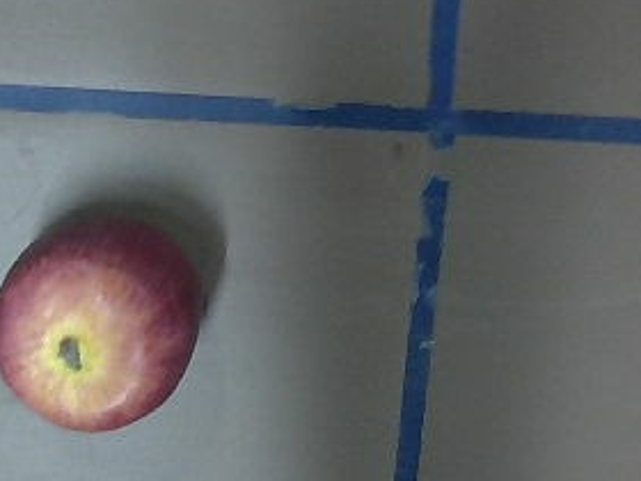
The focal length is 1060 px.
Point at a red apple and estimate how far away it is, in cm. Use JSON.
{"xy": [97, 312], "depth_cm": 36.2}
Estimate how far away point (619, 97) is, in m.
0.403
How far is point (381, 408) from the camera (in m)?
0.439
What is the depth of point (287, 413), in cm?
44.0
